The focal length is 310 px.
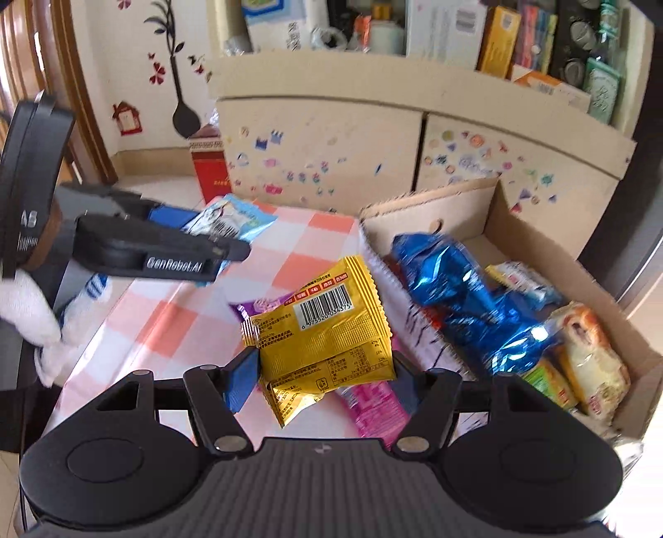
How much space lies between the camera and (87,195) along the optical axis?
0.160 metres

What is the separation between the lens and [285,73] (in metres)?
0.291

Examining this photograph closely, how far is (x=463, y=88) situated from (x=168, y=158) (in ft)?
3.715

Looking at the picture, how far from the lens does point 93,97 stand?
834 mm

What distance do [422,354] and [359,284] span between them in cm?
11.6

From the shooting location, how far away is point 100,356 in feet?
0.821

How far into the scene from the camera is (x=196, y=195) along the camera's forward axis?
967 mm

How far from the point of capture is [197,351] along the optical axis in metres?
0.259

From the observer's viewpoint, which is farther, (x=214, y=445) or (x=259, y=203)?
(x=259, y=203)

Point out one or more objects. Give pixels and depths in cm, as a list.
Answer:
- yellow foil packet (327, 331): 12.8 cm
- cardboard box (489, 207): 32.3 cm

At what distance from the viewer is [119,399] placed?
6.9 cm

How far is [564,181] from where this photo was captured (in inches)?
10.47

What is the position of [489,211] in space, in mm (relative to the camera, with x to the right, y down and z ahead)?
(204, -87, 330)

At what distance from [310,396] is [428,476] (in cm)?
8.1

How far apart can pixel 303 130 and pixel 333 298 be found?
0.283m

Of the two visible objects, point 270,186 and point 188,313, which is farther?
point 270,186

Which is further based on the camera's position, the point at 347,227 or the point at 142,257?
the point at 347,227

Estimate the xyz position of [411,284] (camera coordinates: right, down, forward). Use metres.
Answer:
(0.061, 0.001, 0.205)
